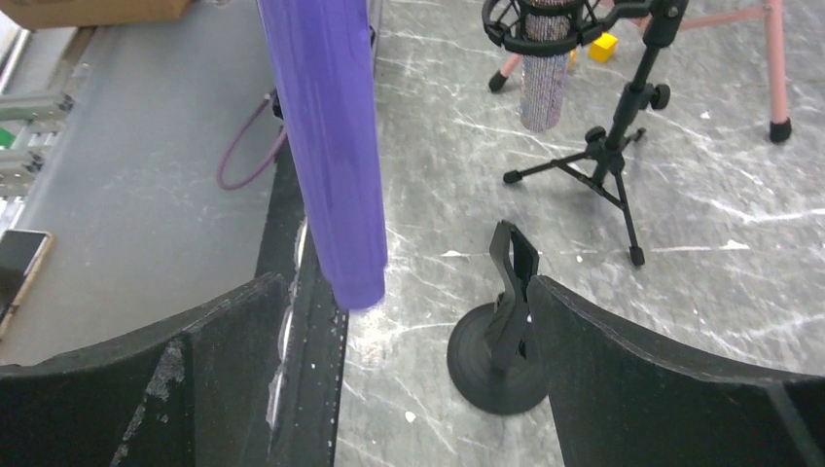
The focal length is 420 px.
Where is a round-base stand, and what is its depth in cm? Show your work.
Pixel: (505, 393)
Edges: (456, 324), (529, 409)
Size in pixels = √((529 − 456)² + (409 − 324)²) = 112 px
Physical size ≈ 10.6 cm
Distance from the camera = focal length × physical size / size in pixels = 420 × 10.6 / 112 = 39.8 cm
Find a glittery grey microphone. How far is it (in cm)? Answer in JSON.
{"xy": [542, 78], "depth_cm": 34.7}
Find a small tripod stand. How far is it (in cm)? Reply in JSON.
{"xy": [643, 94], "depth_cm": 34.9}
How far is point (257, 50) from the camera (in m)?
0.68
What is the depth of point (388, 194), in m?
0.53
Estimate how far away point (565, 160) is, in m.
0.46
